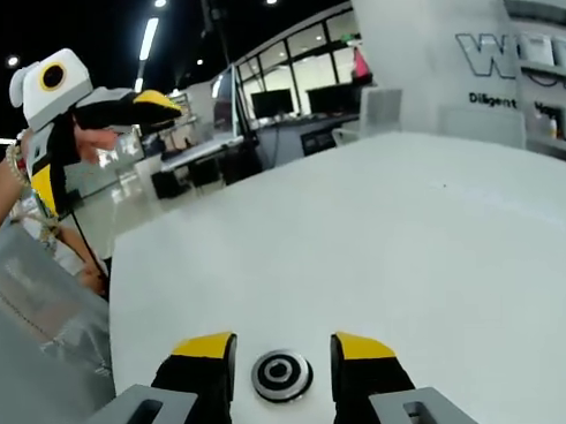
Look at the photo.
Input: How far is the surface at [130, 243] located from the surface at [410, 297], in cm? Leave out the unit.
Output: 51.0
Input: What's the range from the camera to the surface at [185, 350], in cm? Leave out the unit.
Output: 8.2
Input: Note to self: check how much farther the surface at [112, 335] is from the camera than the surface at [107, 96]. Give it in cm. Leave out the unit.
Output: 4.1
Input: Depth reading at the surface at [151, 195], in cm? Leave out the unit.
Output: 365.2
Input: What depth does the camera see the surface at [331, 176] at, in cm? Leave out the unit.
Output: 56.5
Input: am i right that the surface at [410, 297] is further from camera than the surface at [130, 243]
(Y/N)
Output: N
